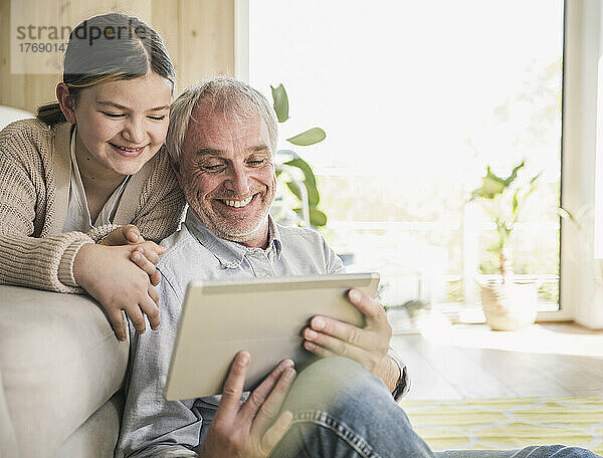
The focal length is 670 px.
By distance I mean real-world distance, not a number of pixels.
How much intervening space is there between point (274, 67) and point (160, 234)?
2.52m

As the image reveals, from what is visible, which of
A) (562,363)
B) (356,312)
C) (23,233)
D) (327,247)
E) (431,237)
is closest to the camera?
(356,312)

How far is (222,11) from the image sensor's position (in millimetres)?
3457

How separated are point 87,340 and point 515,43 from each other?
3.62 metres

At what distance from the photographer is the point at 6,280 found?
101cm

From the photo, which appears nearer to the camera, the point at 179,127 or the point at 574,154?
the point at 179,127

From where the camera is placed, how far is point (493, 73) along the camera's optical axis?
3924 millimetres

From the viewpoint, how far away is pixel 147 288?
3.33 ft

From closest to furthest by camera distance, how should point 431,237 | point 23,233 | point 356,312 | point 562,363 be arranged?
point 356,312, point 23,233, point 562,363, point 431,237

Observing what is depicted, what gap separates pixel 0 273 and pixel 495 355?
2.84m

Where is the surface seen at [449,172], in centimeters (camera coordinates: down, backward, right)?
(-33, -389, 86)

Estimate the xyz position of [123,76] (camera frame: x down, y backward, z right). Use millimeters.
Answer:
(-275, -1211, -322)

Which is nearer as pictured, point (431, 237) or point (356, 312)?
point (356, 312)

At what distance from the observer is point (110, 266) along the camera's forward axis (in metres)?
0.99

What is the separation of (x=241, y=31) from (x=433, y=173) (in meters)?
1.34

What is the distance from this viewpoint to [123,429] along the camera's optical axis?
1055 mm

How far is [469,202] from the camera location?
3.91 meters

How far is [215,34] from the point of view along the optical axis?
135 inches

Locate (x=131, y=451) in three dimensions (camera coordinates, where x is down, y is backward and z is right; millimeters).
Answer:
(345, -1039, -264)

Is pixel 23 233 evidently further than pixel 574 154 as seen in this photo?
No

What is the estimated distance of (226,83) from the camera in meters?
1.30

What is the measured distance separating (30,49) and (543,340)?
296 cm

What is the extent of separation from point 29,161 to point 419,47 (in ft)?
9.70
